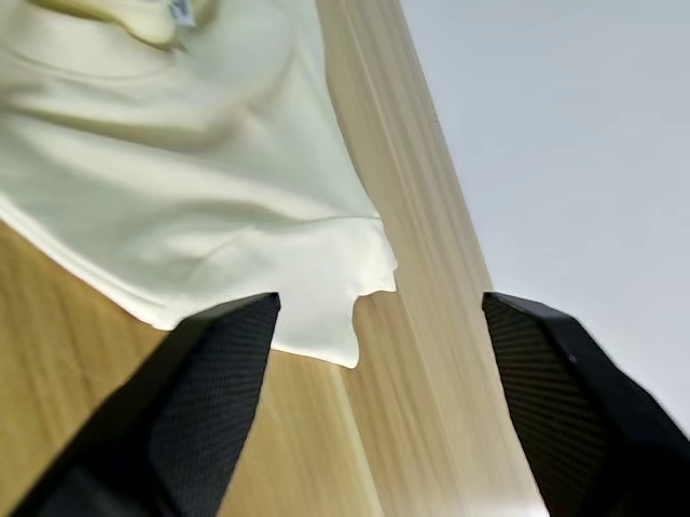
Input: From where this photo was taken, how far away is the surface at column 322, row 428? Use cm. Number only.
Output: 21.8
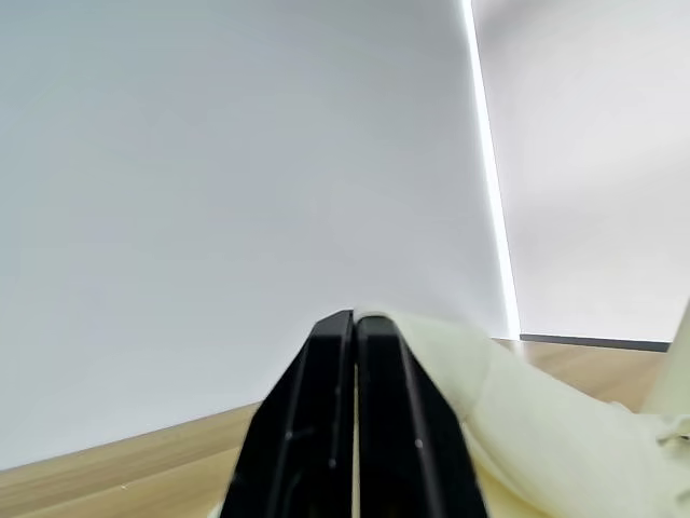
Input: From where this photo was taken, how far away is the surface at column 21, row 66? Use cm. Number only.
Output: 40.3
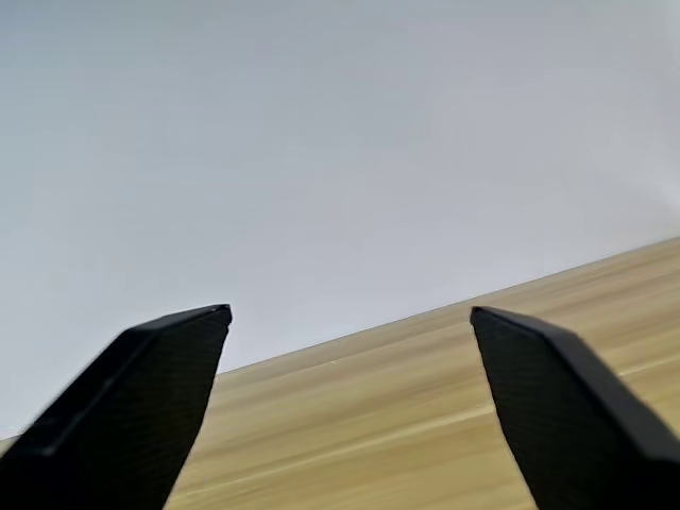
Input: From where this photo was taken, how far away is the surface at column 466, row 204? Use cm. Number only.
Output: 55.8
